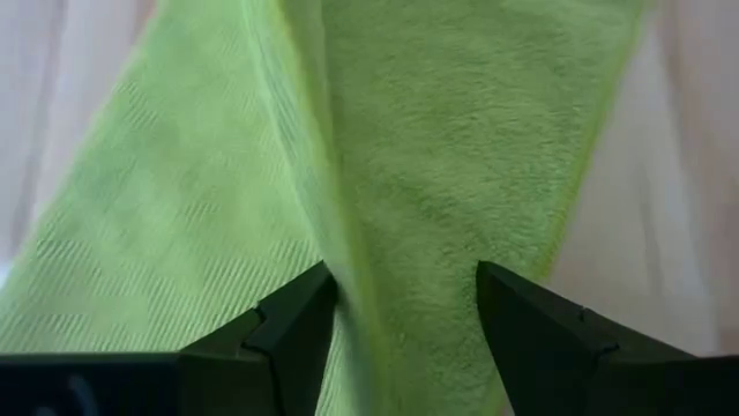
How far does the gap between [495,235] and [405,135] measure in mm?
39

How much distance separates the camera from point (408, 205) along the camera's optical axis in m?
0.109

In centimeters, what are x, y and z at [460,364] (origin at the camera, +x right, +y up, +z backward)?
(2.3, -4.1, -10.0)

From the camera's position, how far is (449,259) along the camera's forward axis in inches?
4.17

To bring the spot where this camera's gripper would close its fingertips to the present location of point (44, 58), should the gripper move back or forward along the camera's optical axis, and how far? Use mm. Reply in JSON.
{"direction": "forward", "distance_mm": 24}

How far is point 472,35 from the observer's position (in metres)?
0.117

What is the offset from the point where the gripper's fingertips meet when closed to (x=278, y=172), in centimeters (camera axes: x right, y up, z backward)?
(-3.9, 3.1, -0.6)

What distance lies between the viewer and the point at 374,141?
0.114 meters

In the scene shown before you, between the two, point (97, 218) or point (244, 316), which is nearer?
point (244, 316)

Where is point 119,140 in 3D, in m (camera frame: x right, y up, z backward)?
(-0.081, 0.023, -0.119)

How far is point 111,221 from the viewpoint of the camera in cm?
11.4

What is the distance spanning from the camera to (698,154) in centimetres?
9.9

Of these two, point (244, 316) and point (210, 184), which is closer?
point (244, 316)

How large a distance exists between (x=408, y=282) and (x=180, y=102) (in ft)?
0.306

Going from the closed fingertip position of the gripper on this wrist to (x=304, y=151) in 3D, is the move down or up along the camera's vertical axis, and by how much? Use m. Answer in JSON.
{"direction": "up", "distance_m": 0.037}

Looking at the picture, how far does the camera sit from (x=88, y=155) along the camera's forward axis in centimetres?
11.8

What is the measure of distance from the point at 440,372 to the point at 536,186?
5.8cm

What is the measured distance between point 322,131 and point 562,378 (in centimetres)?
8.9

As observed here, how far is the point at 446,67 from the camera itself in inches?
4.59

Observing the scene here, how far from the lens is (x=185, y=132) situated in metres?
0.120

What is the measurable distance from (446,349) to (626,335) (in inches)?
1.85

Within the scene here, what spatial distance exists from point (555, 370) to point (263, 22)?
0.415ft

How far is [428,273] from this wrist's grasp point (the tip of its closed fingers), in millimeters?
7

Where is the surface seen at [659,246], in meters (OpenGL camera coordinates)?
(0.074, -0.009, -0.096)
